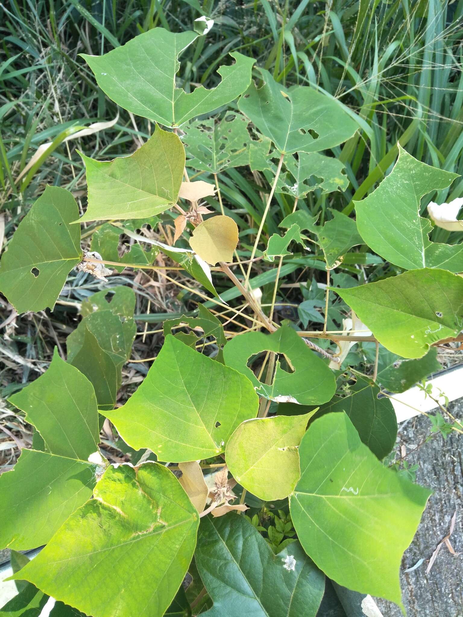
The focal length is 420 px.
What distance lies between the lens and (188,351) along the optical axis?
428 mm

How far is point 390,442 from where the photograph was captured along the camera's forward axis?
0.55 metres

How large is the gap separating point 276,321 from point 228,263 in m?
0.63

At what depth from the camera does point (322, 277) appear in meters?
1.15

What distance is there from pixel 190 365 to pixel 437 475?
0.61m

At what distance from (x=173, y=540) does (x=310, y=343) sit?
0.39 m

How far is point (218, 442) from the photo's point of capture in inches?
16.2

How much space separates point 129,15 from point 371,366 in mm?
1280

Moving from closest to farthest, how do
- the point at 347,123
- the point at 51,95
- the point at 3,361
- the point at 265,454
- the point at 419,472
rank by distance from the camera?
the point at 265,454, the point at 347,123, the point at 419,472, the point at 3,361, the point at 51,95

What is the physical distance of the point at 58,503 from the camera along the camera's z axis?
1.42 feet

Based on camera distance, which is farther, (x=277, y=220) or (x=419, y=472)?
(x=277, y=220)

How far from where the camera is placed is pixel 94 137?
4.27 ft

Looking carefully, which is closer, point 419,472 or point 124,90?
point 124,90

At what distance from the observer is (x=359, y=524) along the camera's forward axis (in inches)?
15.0

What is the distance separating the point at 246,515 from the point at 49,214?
0.48 meters

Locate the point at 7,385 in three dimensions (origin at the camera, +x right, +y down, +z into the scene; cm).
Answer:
(-56, 19, 105)

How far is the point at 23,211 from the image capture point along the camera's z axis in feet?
3.67

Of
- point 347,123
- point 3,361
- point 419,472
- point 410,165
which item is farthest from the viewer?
point 3,361

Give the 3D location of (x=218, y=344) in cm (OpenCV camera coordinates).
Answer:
(-2, 6, 64)

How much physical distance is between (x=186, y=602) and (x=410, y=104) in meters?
1.21

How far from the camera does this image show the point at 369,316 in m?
0.40

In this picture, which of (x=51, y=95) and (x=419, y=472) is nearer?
(x=419, y=472)

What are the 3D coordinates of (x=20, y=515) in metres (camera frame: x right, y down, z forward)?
(-0.21, 0.21, 0.42)
